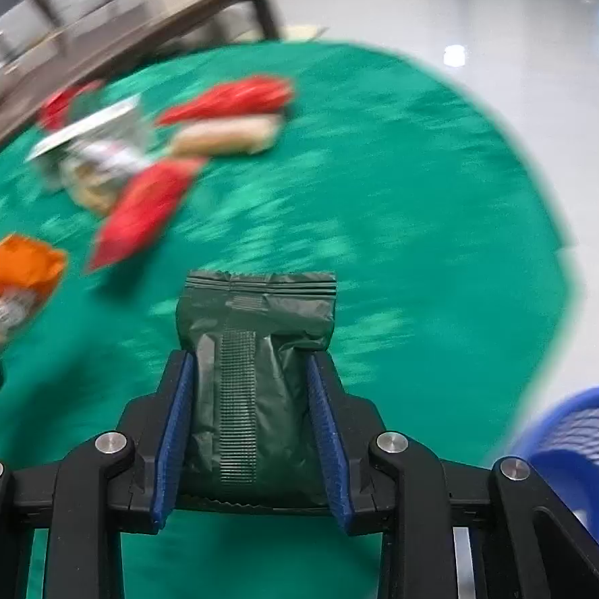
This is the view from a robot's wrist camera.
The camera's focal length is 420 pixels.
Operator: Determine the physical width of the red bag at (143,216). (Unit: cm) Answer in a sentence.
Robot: The estimated width of the red bag at (143,216) is 3.5 centimetres.
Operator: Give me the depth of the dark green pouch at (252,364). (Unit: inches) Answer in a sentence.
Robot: The z-distance from the camera to the dark green pouch at (252,364) is 4.5 inches.
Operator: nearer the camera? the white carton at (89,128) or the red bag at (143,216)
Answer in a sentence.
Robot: Comparing the white carton at (89,128) with the red bag at (143,216), the nearer to the camera is the red bag.
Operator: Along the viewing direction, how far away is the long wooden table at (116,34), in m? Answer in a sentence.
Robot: The distance between the lens and the long wooden table at (116,34) is 0.716 metres.
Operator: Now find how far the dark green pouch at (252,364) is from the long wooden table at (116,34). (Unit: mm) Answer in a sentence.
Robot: The segment joining the long wooden table at (116,34) and the dark green pouch at (252,364) has a length of 810 millimetres.
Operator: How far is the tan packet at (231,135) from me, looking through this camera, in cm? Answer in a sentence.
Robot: The distance from the camera to the tan packet at (231,135) is 30.6 centimetres.
